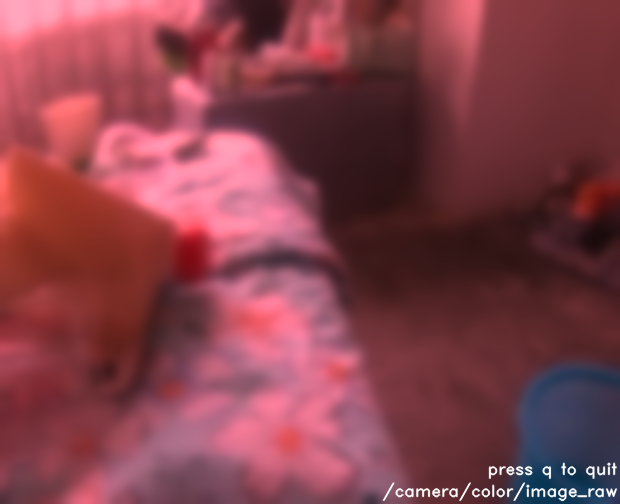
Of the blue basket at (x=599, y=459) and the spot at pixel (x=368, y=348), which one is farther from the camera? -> The spot at pixel (x=368, y=348).
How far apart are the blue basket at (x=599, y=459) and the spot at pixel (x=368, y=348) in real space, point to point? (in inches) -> 20 inches.
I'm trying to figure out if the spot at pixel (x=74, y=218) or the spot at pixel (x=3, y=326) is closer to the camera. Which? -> The spot at pixel (x=3, y=326).
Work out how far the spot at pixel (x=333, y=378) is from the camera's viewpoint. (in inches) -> 12 inches.
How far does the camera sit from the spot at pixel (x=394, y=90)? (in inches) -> 54 inches.
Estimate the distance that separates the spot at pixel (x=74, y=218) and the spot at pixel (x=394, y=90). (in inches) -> 47 inches.
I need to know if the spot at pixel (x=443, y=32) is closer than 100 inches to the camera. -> Yep.
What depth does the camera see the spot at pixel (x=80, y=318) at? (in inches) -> 11 inches.
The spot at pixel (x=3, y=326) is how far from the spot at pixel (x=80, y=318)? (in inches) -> 2 inches.
